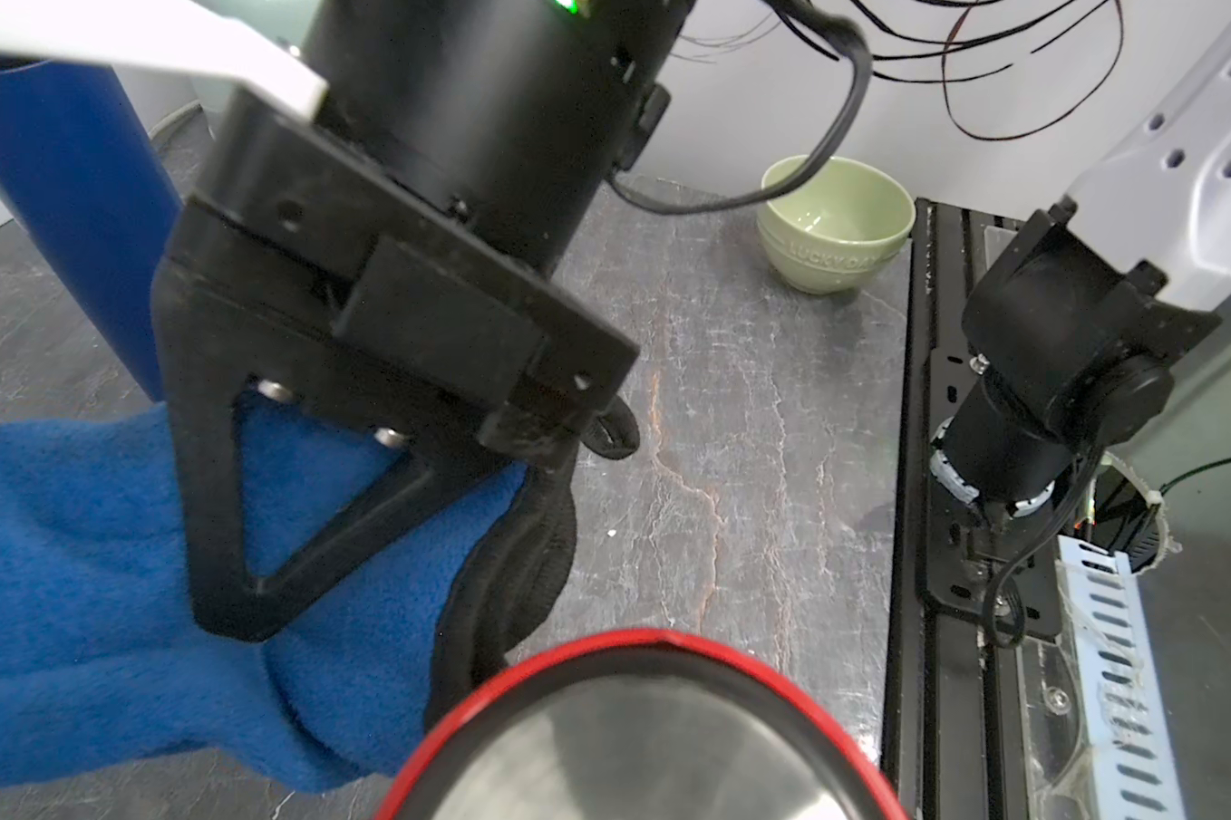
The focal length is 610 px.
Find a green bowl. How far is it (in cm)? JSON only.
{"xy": [848, 198], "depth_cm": 49.5}
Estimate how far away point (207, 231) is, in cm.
9.2
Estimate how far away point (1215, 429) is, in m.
0.42
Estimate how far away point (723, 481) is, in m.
0.38
